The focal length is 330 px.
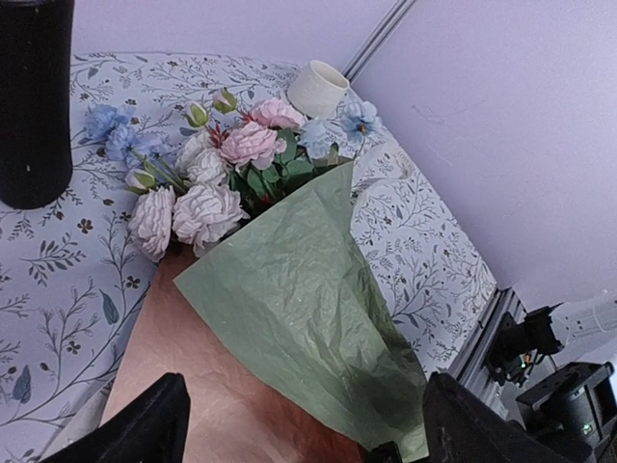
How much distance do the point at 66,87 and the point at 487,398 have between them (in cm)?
69.5

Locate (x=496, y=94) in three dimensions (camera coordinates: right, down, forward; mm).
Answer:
(445, -310, 632)

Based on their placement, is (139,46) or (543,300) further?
(543,300)

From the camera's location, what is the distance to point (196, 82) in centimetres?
49.8

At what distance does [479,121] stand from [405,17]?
0.34m

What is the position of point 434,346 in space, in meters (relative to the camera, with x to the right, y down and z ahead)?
(0.196, 0.182, 0.452)

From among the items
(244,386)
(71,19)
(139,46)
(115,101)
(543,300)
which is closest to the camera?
(71,19)

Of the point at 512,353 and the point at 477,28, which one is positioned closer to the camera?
the point at 512,353

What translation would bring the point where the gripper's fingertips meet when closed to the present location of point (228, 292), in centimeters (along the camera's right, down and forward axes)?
(-6.4, 0.2, 17.0)

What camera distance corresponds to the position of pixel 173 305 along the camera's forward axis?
0.957 feet

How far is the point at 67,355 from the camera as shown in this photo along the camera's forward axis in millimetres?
213

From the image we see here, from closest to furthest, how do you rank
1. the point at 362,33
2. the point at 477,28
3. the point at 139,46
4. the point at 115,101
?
the point at 115,101 < the point at 139,46 < the point at 477,28 < the point at 362,33

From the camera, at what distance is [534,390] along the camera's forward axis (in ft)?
0.70

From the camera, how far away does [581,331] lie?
1.234 feet

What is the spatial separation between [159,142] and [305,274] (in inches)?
8.77

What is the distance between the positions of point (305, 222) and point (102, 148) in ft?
0.86

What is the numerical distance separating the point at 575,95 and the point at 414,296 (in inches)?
22.46

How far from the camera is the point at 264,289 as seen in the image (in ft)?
0.96

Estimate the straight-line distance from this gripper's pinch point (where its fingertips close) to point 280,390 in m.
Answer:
0.17

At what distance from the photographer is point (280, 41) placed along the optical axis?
0.65 m

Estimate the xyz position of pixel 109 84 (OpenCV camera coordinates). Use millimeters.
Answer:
(-289, -211, 395)

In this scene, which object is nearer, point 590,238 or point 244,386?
point 244,386

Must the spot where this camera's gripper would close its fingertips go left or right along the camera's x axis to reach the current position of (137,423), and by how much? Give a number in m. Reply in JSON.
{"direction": "left", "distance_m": 0.041}

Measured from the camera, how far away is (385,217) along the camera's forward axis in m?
0.57

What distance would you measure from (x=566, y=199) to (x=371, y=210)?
1.572 ft

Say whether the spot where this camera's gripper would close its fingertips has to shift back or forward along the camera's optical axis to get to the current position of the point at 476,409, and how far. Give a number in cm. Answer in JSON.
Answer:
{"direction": "back", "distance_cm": 2.8}

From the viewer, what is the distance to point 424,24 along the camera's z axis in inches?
27.37
